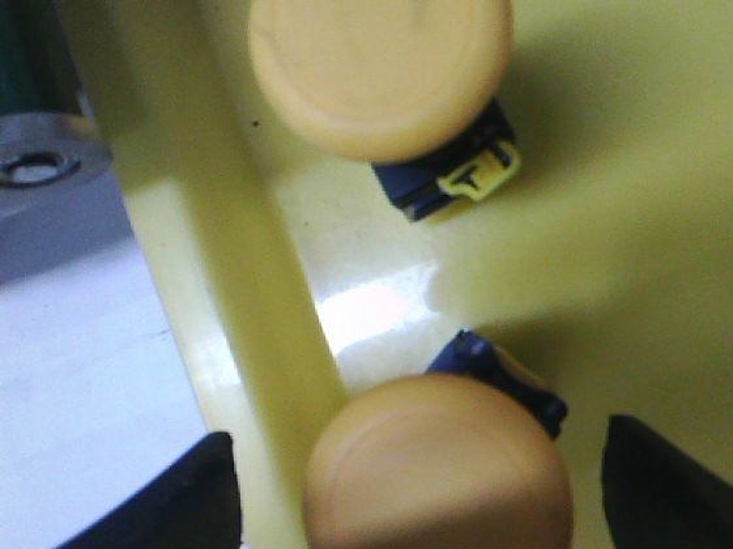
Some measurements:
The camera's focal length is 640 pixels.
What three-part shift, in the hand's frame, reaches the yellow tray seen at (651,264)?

0.056 meters right, 0.022 meters up, 0.056 meters forward

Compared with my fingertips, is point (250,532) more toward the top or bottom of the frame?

bottom

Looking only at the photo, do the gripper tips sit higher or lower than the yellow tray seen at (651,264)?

lower

